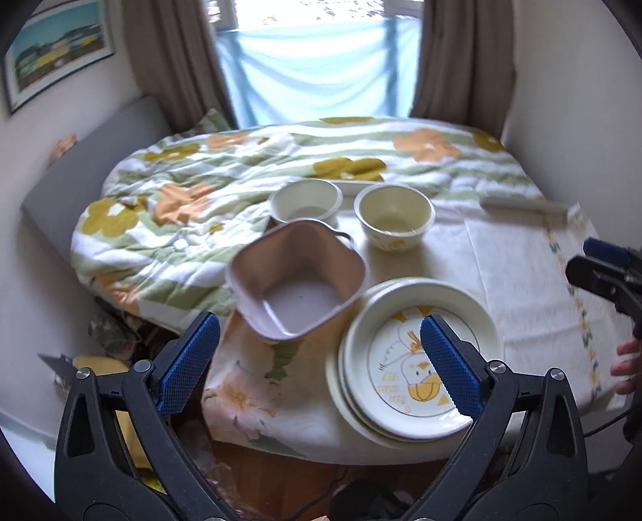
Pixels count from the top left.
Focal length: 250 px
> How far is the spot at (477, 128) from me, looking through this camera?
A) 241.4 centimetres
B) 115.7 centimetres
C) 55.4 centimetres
B
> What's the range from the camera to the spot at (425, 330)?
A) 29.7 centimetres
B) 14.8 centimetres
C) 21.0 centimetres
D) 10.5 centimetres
D
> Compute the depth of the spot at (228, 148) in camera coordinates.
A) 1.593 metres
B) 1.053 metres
B
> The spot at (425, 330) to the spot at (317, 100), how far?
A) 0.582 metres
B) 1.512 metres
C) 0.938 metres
B
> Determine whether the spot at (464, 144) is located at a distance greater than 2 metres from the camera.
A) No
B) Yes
A
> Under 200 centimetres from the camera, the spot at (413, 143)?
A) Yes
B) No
A
